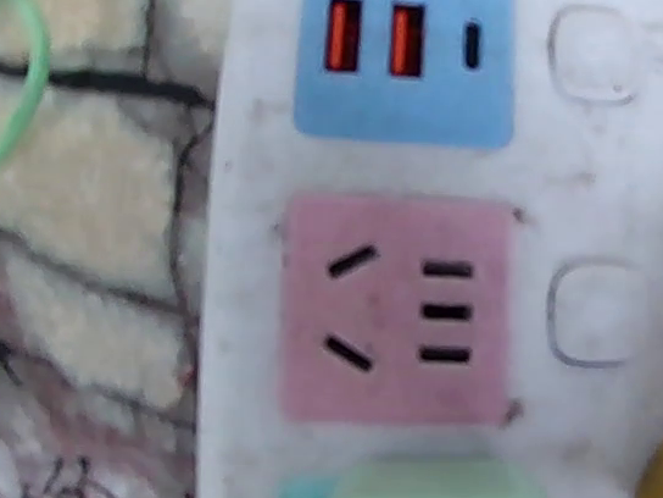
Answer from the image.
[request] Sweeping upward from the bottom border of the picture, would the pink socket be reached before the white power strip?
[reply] yes
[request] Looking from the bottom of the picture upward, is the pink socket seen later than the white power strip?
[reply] no
